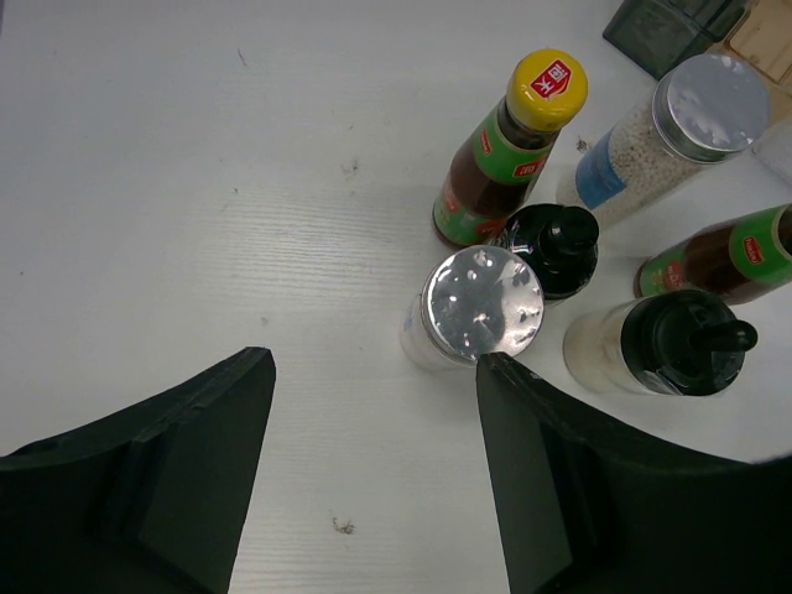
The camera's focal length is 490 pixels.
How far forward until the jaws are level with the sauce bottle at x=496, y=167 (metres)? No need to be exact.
0.13 meters.
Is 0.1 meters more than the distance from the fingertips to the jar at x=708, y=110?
No.
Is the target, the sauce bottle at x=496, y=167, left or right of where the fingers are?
Right.
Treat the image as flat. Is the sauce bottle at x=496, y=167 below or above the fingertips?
Above.
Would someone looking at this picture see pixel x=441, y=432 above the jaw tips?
No.
